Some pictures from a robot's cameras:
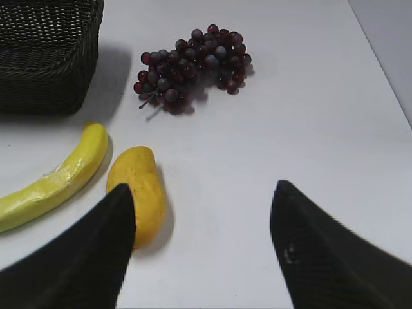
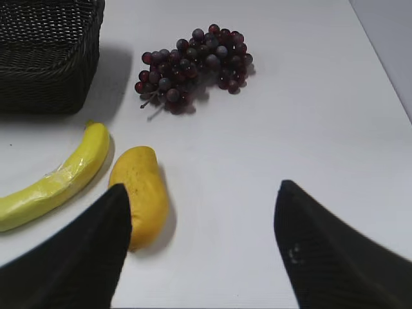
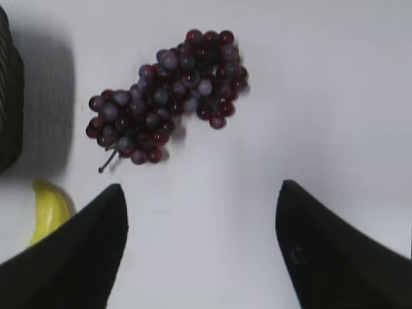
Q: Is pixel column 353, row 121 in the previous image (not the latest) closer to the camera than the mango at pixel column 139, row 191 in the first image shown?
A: no
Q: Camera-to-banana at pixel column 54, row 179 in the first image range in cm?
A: 33.5
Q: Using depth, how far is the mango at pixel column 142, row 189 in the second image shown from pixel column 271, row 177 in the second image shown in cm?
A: 14.8
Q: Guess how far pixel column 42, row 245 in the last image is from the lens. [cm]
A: 7.9
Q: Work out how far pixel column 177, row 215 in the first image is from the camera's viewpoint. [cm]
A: 34.1
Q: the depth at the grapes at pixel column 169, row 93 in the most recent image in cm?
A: 29.7
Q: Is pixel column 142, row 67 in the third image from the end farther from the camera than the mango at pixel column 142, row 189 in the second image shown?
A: yes
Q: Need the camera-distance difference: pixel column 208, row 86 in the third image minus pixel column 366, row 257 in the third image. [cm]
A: 22.8
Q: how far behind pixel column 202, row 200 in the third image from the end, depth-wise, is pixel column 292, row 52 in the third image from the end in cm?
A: 15.1
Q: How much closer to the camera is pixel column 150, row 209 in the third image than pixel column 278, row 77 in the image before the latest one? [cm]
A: 11.0
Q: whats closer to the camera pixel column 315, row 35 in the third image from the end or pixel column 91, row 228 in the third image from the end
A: pixel column 91, row 228 in the third image from the end
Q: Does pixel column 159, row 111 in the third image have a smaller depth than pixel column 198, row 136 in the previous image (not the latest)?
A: yes
